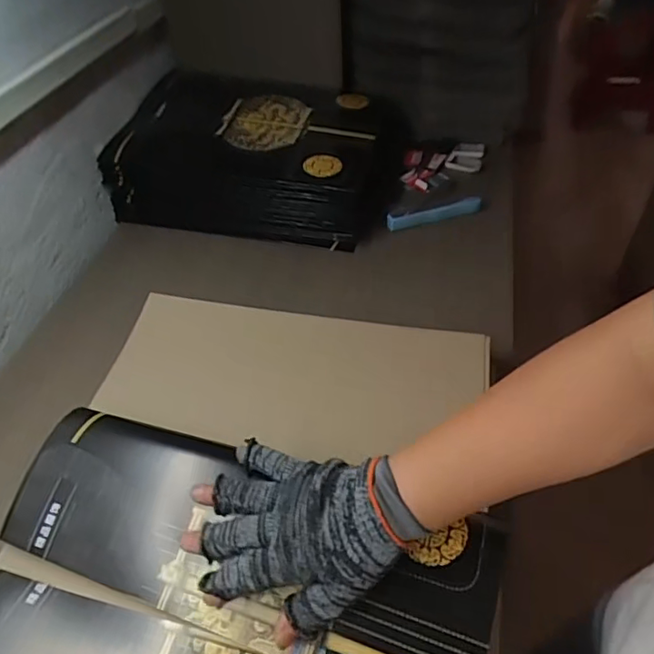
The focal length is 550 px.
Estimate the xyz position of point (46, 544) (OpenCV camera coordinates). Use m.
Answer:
(-0.228, 0.177, 0.449)

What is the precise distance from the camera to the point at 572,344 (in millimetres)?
358

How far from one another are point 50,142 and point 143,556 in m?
0.57

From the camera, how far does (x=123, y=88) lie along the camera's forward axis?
0.84 metres

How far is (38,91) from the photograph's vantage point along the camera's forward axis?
2.832 ft

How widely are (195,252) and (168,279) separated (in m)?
0.06

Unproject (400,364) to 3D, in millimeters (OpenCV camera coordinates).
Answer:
(83, 43, 629)

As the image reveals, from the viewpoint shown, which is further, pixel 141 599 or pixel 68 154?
pixel 68 154

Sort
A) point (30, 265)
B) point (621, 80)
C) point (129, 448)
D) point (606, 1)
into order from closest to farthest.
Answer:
point (129, 448), point (30, 265), point (606, 1), point (621, 80)

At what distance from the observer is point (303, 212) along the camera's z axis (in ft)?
2.58

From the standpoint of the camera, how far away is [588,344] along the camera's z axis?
0.35 meters

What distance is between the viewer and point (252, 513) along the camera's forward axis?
1.383 feet

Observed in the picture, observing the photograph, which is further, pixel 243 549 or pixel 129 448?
pixel 129 448

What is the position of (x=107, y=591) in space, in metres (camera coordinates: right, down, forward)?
(-0.171, 0.207, 0.432)

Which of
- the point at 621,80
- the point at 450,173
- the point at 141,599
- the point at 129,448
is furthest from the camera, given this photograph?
the point at 621,80

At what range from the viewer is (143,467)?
478 mm

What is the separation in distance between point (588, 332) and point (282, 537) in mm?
247

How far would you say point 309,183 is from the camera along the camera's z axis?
759 millimetres

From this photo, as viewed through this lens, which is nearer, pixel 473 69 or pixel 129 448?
pixel 129 448

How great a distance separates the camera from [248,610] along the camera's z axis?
411 mm

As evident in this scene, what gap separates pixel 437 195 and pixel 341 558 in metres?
0.61

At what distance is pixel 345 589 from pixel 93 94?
71.5cm

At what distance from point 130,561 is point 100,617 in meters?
0.04
